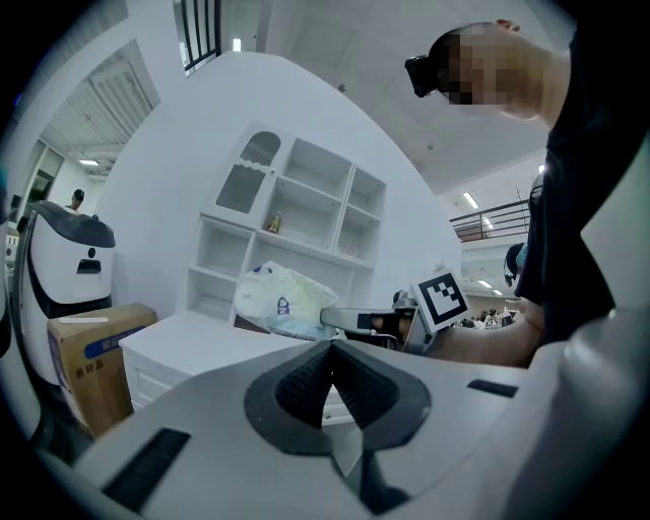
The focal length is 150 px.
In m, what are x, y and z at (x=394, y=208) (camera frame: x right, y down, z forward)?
(0.613, -0.483, 1.282)

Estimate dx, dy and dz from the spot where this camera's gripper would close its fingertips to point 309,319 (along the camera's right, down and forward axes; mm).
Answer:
(-32, 26, 94)

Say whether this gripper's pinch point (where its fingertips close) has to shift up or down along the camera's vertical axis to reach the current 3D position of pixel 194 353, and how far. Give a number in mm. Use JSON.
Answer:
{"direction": "down", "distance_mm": 271}

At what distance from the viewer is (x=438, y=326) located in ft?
0.464

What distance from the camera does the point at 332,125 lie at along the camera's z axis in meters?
1.133

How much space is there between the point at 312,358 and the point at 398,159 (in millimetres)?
1899

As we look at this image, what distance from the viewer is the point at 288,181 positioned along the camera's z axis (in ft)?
2.463

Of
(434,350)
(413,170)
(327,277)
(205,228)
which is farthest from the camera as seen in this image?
(413,170)

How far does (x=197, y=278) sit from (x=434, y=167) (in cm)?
594.0

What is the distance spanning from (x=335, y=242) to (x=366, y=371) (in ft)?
2.520

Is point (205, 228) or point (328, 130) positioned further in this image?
point (328, 130)

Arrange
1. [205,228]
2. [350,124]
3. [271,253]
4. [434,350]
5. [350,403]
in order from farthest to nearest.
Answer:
[350,124], [271,253], [205,228], [434,350], [350,403]

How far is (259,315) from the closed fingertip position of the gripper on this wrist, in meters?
0.105

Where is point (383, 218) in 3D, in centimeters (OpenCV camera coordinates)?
(36.3, -27.8, 93.2)

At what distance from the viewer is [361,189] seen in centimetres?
107.4

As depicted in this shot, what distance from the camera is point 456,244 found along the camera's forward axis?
165.7 centimetres

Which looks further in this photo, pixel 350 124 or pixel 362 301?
pixel 350 124

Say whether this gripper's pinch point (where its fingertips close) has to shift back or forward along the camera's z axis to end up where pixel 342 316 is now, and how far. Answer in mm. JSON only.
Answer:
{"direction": "forward", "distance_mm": 94}

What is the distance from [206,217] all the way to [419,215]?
5.714 ft

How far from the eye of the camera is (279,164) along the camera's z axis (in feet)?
2.358

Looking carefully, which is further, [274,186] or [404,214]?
[404,214]

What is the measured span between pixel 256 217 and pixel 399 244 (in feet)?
3.751

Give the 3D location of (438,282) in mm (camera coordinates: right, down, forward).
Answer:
(137, 26, 164)

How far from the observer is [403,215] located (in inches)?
51.78

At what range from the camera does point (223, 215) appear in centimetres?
62.2

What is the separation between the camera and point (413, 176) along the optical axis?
1.435 meters

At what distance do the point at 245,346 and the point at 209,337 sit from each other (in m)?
0.157
